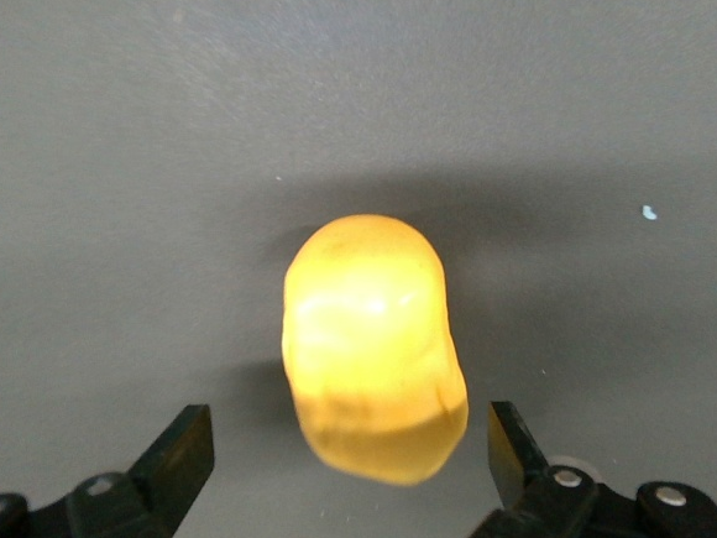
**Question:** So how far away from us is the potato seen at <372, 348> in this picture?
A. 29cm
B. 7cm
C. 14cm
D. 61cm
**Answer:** C

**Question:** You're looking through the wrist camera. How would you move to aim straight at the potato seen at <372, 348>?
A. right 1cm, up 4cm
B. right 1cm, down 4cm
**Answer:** A

